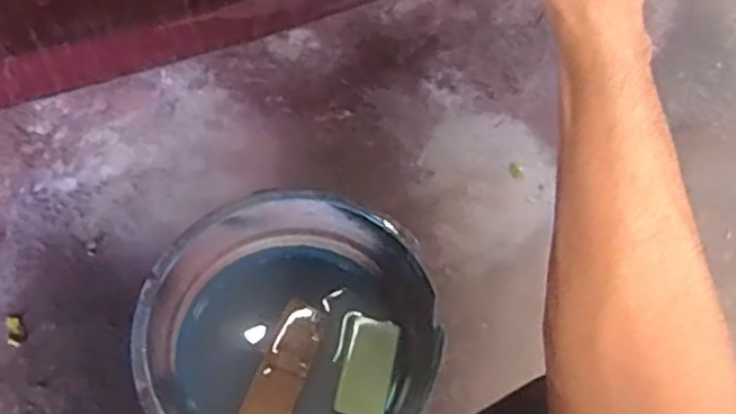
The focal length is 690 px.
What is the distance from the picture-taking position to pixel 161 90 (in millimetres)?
937

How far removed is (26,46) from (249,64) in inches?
22.93

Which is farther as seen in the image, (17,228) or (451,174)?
(451,174)

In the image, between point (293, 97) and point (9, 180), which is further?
point (293, 97)

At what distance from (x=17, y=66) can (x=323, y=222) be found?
0.33 meters

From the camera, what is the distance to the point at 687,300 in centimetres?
31.2

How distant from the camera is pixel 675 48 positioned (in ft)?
3.51

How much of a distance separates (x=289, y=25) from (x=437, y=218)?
483mm

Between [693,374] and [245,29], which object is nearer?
[693,374]

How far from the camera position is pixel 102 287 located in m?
0.82

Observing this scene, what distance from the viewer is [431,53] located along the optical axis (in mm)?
1009

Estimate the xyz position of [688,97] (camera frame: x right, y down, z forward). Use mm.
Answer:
(471, -165, 1045)

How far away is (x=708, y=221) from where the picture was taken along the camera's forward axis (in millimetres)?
974

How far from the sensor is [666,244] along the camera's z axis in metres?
0.32

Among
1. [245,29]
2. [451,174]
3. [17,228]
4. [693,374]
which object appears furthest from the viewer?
[451,174]

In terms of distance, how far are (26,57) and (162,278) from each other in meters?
0.25

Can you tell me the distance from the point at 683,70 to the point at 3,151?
3.199ft

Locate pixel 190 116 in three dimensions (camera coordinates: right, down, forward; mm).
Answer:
(-244, -125, 927)

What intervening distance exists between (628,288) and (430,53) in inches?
29.17

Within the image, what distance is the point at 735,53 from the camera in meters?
1.05

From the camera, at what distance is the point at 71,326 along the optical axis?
31.42 inches

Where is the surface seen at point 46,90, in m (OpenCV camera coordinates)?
(-0.208, -0.076, 0.433)

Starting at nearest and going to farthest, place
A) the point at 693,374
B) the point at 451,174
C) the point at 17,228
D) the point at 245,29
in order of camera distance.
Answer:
the point at 693,374 < the point at 245,29 < the point at 17,228 < the point at 451,174
